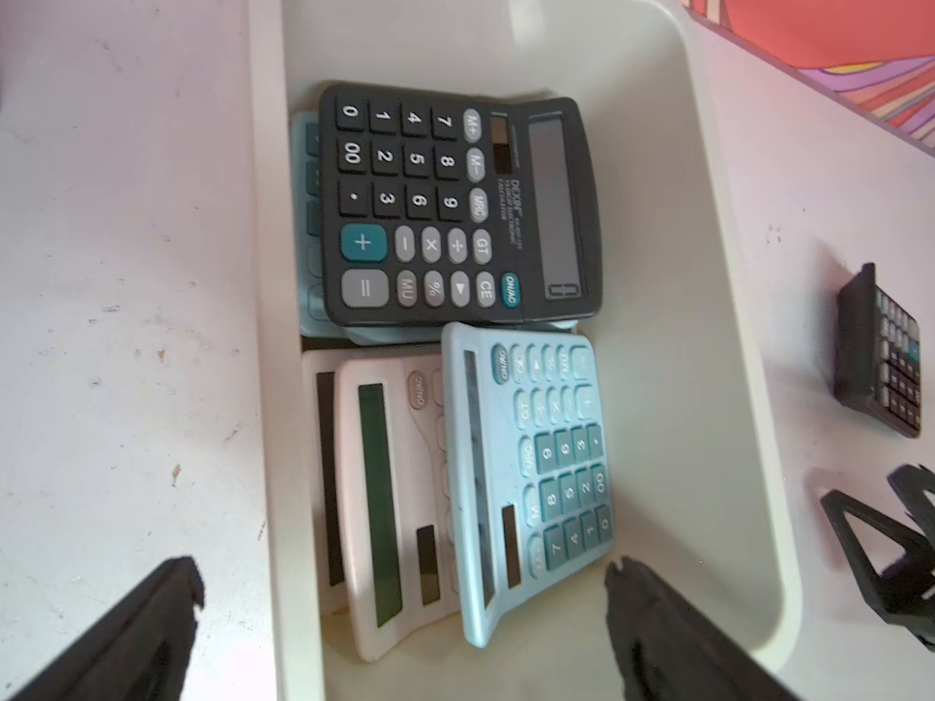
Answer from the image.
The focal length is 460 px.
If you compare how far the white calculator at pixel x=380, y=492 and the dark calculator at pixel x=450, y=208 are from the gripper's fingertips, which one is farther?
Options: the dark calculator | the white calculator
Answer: the dark calculator
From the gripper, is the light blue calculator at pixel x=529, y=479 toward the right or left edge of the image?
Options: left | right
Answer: right
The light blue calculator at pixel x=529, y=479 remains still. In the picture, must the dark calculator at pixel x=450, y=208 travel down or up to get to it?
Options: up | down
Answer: down
